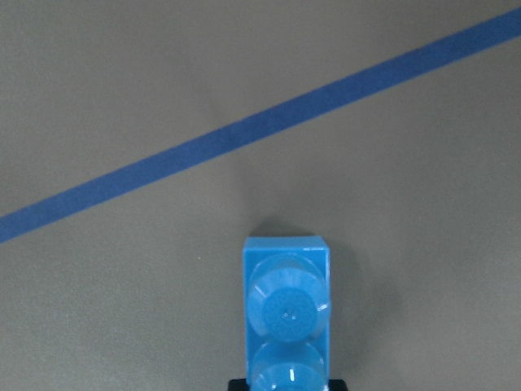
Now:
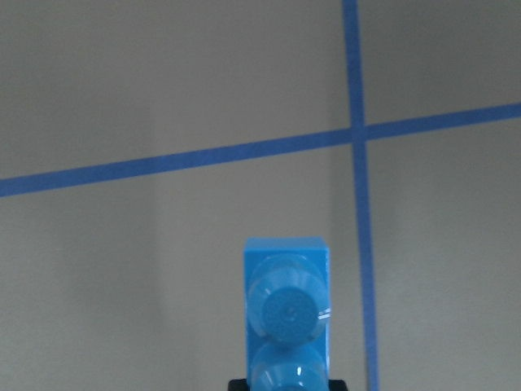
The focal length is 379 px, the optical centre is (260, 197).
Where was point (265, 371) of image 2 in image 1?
moved
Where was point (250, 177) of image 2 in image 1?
[467, 91]
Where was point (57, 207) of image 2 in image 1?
[194, 196]
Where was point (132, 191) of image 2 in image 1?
[291, 151]
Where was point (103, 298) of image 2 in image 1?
hidden
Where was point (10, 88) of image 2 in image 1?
[103, 41]
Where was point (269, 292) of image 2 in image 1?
moved
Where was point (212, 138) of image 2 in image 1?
[395, 42]
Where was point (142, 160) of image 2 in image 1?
[297, 102]
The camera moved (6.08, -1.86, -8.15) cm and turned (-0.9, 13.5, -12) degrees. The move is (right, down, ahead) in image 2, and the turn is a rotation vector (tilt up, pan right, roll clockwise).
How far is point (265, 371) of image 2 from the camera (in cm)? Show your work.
Match in image 1: it moved, so can't triangulate
Depth by eye ≈ 13.6 cm
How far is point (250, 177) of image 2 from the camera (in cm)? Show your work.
Match in image 1: (467, 91)
Lens distortion: small
Corrected for the turn = (467, 91) rotated by (0.9, -13.5, 12) degrees = (379, 128)
Parallax in x = 379 − 250 = 129 px
Pixels from centre = 379 − 260 = 119 px
Depth = (focal length × move right − pixels from centre × move ahead) / parallax = (379 × 6.08 − 119 × (-8.15)) / 129 = (2304.32 − (-969.85)) / 129 = 3274.17 / 129 = 25.4 cm
